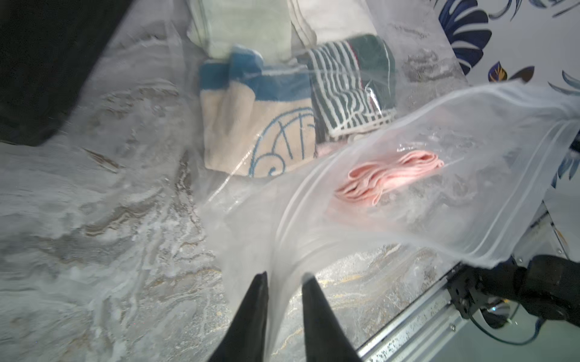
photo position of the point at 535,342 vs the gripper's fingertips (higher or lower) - Lower
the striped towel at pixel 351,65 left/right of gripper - Right
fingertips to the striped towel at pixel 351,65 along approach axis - 40.0 centimeters
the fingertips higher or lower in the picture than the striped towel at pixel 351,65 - Lower
